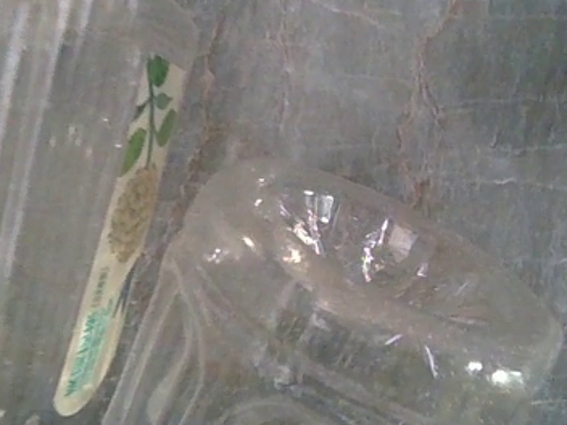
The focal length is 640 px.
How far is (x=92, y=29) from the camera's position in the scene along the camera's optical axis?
0.338ft

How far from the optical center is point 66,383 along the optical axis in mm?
125

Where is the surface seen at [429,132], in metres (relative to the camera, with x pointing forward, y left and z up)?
(0.153, -0.035, 0.019)

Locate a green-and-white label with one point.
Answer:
(129, 218)

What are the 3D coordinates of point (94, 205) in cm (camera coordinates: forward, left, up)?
(11.4, 3.5, 0.1)

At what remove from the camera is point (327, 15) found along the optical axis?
0.155m

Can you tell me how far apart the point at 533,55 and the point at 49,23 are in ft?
0.354

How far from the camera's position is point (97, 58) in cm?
10.5

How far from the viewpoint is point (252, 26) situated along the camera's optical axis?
0.514 ft

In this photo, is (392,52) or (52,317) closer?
(52,317)

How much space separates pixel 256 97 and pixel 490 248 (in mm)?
67

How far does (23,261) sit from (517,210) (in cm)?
11.0

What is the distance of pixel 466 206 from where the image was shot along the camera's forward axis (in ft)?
0.501

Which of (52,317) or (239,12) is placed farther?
(239,12)

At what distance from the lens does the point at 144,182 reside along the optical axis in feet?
0.433

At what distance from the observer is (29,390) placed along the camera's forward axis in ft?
0.388

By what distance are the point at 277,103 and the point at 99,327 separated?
68 mm
